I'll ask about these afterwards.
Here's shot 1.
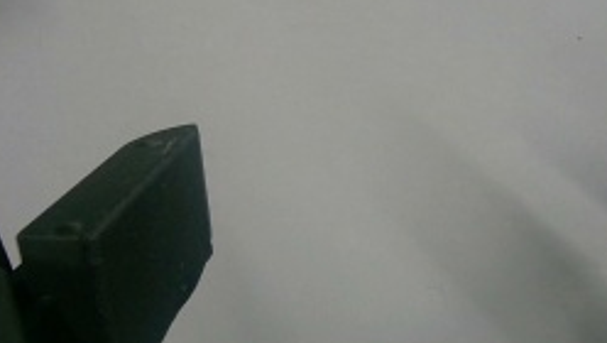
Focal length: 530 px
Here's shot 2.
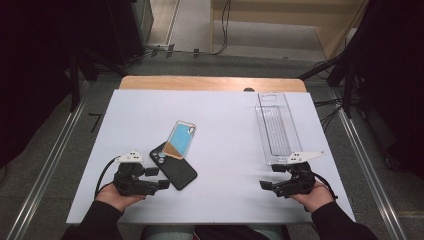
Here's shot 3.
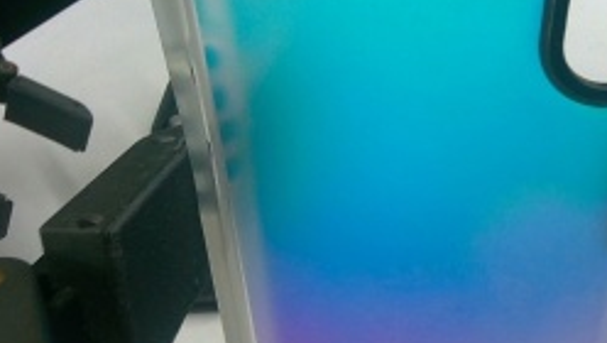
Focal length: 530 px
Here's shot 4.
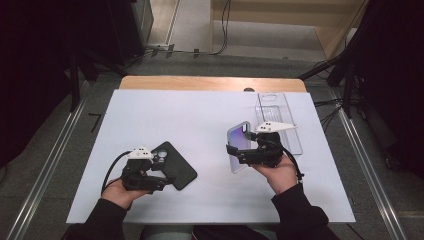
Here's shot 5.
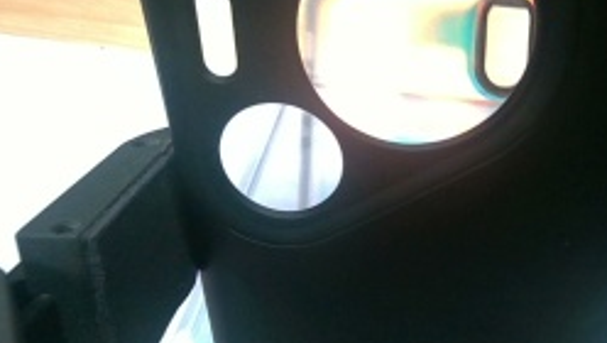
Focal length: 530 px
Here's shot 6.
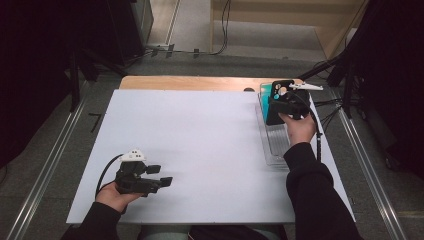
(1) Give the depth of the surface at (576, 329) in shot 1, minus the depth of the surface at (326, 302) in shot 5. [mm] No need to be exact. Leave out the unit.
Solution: 27
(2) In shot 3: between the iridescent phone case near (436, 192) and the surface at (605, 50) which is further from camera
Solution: surface at (605, 50)
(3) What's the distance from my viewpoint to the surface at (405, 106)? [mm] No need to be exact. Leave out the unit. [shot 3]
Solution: 72
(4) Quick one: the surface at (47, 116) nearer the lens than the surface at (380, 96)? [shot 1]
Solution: nope
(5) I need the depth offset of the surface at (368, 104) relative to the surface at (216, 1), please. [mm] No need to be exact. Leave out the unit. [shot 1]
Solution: -56
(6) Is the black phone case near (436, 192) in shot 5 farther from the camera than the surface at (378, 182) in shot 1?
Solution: nope
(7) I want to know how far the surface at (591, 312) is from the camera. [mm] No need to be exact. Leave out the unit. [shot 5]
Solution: 85
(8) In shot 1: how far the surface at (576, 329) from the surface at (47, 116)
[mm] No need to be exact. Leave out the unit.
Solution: 217
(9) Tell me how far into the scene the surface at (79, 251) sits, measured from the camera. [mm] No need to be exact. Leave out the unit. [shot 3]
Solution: 71
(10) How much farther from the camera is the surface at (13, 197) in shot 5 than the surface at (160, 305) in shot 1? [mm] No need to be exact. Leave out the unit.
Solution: 185
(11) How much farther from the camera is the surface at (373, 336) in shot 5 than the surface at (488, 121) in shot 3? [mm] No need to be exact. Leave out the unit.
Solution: 21
